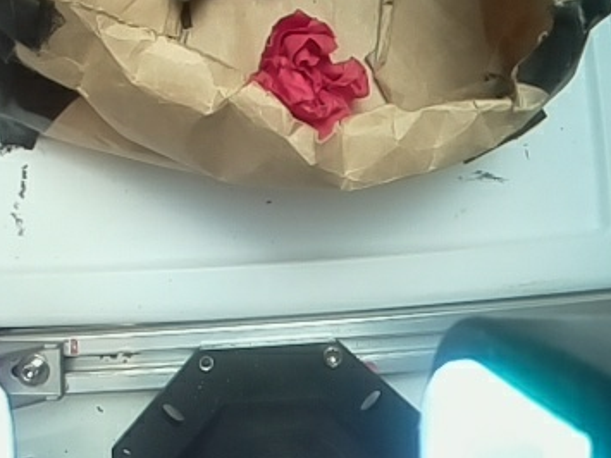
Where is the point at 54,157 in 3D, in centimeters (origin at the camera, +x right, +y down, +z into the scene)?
(-12.3, -3.4, 26.5)

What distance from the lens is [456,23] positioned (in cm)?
29.9

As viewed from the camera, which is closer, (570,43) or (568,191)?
(570,43)

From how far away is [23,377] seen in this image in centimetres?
26.4

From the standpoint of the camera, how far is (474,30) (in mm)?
300

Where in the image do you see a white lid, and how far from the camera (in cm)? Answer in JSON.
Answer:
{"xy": [195, 233], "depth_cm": 27.8}

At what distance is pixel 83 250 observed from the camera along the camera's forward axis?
26.9cm

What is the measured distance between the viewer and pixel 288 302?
28.7 centimetres

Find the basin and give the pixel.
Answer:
(245, 117)

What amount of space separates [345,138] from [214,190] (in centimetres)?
10.4

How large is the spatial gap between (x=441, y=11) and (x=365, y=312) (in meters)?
0.159

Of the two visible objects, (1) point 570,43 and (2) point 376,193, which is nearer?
(1) point 570,43

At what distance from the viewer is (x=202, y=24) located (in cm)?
27.8

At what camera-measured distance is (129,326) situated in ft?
0.903

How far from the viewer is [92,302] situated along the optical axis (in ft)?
0.885

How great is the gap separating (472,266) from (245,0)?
177 mm

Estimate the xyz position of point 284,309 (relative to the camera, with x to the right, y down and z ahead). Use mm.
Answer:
(-10, 39, 287)

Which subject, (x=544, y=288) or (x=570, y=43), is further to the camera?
(x=544, y=288)

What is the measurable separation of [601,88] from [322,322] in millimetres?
192
